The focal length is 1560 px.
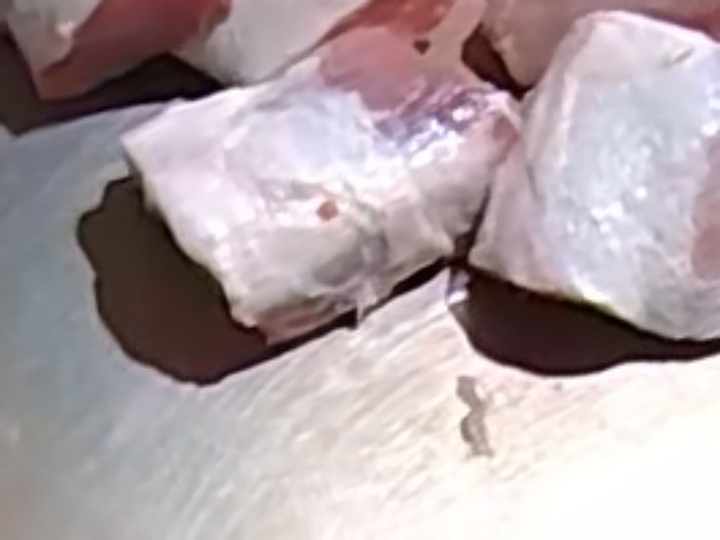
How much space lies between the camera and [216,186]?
69.2 centimetres

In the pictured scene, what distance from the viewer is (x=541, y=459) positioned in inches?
27.35

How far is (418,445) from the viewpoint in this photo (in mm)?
694

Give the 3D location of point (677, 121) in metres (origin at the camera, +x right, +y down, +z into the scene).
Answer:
(0.147, -0.069, 0.726)

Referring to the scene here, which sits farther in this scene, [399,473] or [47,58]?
[47,58]

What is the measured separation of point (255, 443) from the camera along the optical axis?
68.5 cm

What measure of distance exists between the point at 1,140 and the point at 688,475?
1.239 ft

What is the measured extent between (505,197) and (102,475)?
224mm

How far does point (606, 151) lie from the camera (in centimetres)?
72.3

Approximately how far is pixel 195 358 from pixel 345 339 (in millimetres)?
70

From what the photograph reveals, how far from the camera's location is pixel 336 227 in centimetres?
70.0

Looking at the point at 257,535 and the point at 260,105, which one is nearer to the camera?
the point at 257,535

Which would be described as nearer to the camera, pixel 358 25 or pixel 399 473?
pixel 399 473

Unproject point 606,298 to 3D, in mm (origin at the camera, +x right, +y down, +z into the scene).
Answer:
(110, 13, 701)

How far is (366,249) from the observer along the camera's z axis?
70.6 cm

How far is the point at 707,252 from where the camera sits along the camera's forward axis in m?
0.712

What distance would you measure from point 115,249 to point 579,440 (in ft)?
0.772

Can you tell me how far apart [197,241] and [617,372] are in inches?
7.91

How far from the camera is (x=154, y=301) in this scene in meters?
0.726

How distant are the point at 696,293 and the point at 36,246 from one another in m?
0.309

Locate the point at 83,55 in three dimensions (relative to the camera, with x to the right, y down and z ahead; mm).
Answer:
(-141, -109, 791)
